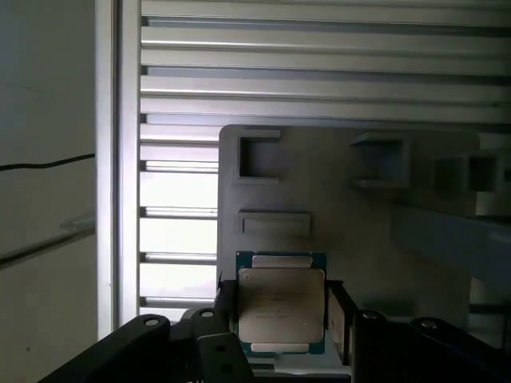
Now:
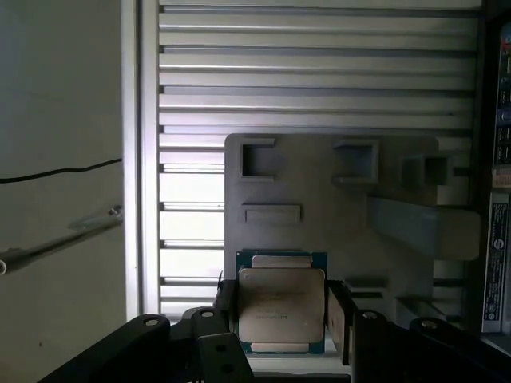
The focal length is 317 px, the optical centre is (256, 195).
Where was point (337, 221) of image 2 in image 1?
[354, 233]
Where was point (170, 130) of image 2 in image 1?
[154, 120]
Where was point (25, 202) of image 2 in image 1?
[16, 199]
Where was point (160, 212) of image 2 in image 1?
[140, 219]
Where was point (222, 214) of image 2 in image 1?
[215, 222]
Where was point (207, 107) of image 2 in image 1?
[199, 92]
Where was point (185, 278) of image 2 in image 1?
[170, 299]
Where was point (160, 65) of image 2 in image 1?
[143, 40]
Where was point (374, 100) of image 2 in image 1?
[402, 86]
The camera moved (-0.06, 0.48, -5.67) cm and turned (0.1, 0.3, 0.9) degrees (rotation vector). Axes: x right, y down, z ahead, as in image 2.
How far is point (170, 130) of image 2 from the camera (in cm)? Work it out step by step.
In image 1: (154, 120)
Lens distortion: small
Without the rotation = (154, 120) rotated by (-0.1, -0.3, -0.9) degrees = (151, 122)
Shift in x = 151 - 170 = -19 px
Pixels from centre = 151 - 256 = -105 px
Depth = (focal length * move right - pixels from centre * move ahead) / shift = (317 * (-0.06) - (-105) * (-5.67)) / (-19) = (-19.02 - 595.35) / (-19) = -614.37 / (-19) = 32.3 cm
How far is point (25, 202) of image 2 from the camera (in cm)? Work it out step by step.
In image 1: (16, 199)
Lens distortion: small
Without the rotation = (16, 199) rotated by (-0.1, -0.3, -0.9) degrees = (13, 203)
Shift in x = 13 - 25 = -12 px
Pixels from centre = 13 - 256 = -243 px
Depth = (focal length * move right - pixels from centre * move ahead) / shift = (317 * (-0.06) - (-243) * (-5.67)) / (-12) = (-19.02 - 1377.81) / (-12) = -1396.83 / (-12) = 116.4 cm
